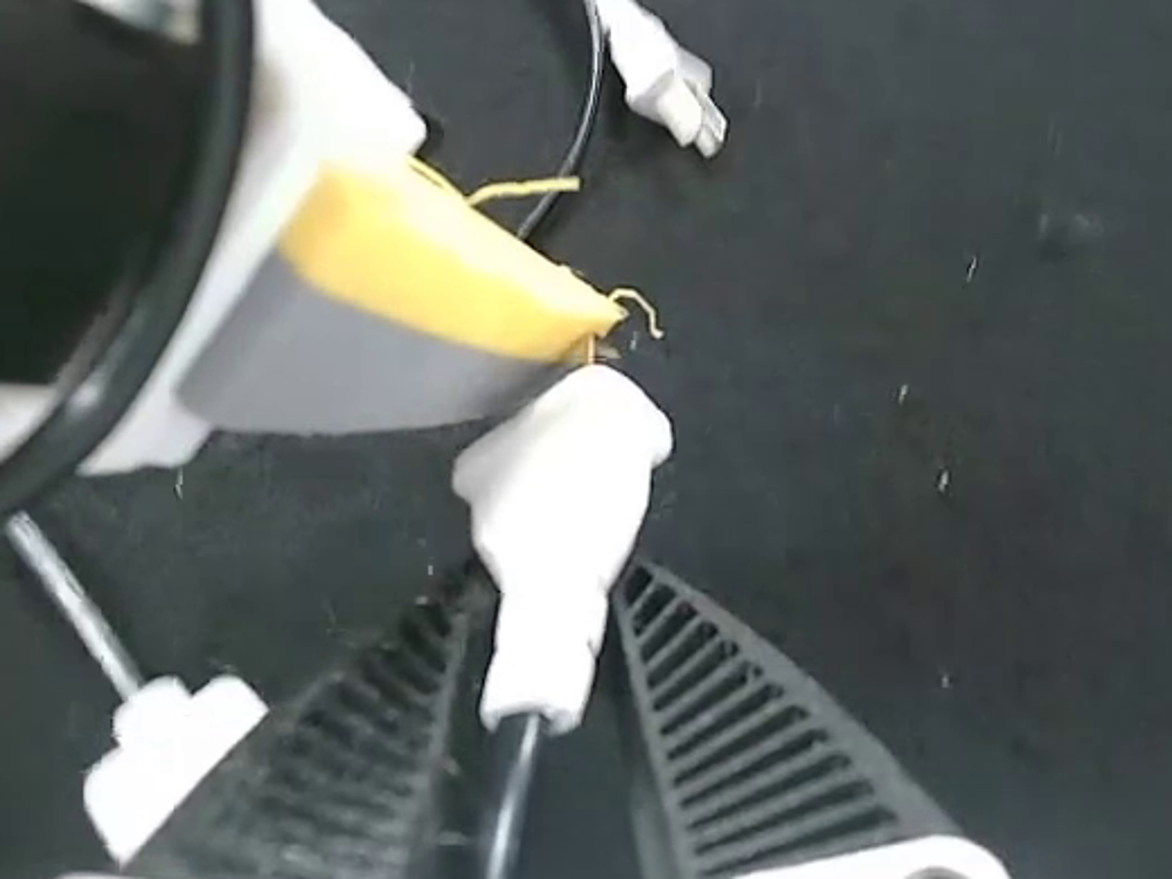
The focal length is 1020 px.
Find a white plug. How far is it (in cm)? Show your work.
Position in the image: (555, 483)
Opposite edges: (480, 706), (593, 366)
Span in pixels = sqrt((593 - 480)^2 + (706 - 366)^2) = 358 px
Real span ≈ 4.1 cm
Distance from the camera = focal length * real span / span in pixels = 1020 * 4.1 / 358 = 11.7 cm
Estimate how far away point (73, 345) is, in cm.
7.2
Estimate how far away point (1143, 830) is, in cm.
20.0
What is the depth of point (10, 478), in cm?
7.2
